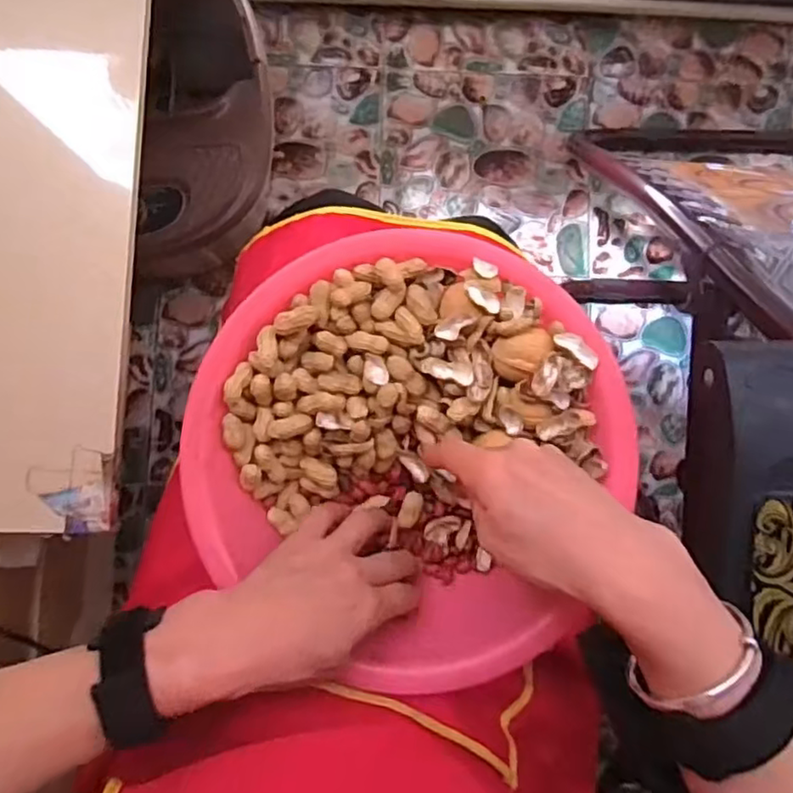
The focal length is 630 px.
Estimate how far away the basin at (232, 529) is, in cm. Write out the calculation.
Opposite edges: (407, 224), (407, 696)
Physical size: about 30.2 cm
Apparent size = 696 - 224 = 472 px
Distance = focal length * physical size / apparent size = 630 * 30.2 / 472 = 40.3 cm
